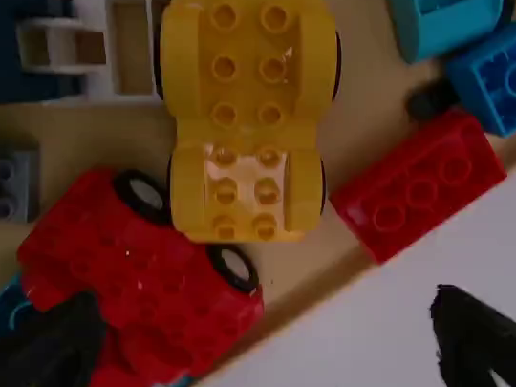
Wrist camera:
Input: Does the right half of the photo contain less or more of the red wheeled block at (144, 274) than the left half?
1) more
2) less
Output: 2)
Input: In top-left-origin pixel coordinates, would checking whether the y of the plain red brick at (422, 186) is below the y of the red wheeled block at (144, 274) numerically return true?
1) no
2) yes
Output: 2)
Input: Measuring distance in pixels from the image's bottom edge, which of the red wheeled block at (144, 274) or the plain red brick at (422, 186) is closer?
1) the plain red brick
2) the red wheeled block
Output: 2)
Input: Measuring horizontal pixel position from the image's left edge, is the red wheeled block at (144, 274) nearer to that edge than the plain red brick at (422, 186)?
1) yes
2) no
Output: 1)
